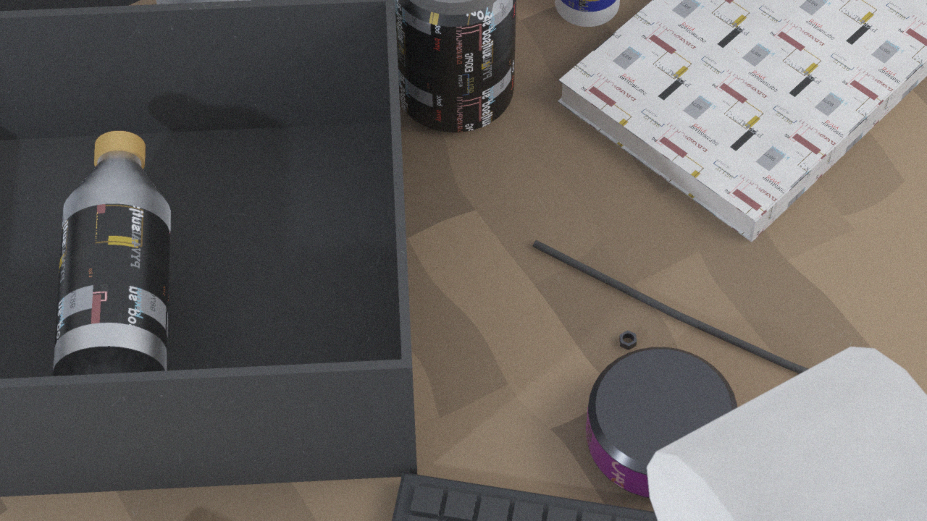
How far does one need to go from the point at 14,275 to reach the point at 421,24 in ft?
0.955

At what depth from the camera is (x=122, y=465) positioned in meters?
1.181

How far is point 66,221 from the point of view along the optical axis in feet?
3.996

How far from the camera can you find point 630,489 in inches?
47.06

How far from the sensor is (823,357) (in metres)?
1.253

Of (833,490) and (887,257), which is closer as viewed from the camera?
(833,490)

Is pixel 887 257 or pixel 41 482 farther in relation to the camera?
pixel 887 257

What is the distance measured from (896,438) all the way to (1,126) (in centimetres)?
83.4

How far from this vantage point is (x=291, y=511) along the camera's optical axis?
3.928 ft

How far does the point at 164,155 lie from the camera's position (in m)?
1.335

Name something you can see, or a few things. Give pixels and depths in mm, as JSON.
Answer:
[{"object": "bottle", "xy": [114, 267], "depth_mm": 1184}]

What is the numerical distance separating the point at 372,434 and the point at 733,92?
345 mm

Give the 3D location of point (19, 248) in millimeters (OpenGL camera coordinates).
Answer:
(-272, 7, -1296)

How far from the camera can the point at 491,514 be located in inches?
46.32

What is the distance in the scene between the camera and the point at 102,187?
1.215m

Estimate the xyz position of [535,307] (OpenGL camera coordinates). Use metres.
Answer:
(0.043, -0.028, -1.274)

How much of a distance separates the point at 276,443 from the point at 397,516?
7.9 centimetres

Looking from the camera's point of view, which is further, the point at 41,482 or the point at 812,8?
the point at 812,8
